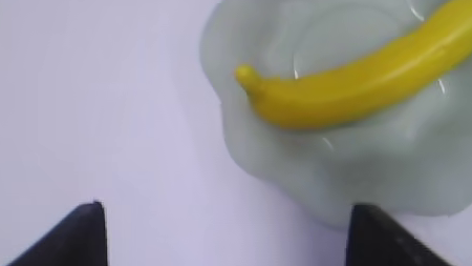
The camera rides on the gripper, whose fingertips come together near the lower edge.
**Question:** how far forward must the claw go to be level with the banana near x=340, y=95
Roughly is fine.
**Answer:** 22 cm.

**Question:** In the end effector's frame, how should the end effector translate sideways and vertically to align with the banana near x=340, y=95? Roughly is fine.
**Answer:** 8 cm to the right, then 4 cm down.

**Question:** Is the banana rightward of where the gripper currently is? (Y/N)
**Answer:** Y.

